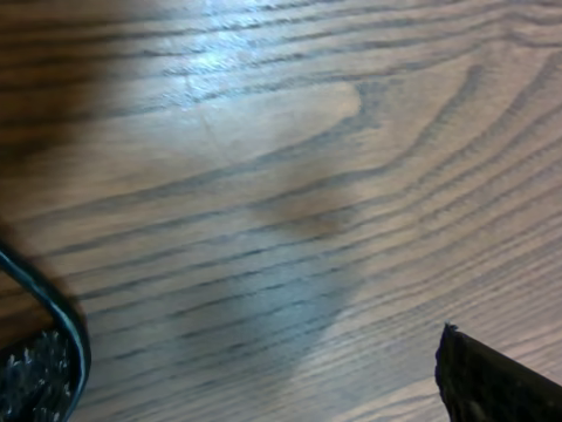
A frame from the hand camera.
Q: The spot at pixel x=75, y=182 and the spot at pixel x=319, y=270: which one is nearer to the camera?
A: the spot at pixel x=75, y=182
Q: Estimate the distance that separates the spot at pixel x=43, y=160 and the spot at pixel x=319, y=270. Roughly is fine.
A: 8 cm
Q: Give the depth of the spot at pixel x=109, y=185 relative to the camera. Roughly is fine.
A: 8 cm
Q: Depth to the spot at pixel x=308, y=21, please. Roughly is fine.
A: 9 cm
Q: what depth is the spot at pixel x=393, y=229 at
Roughly is fine.
A: 12 cm
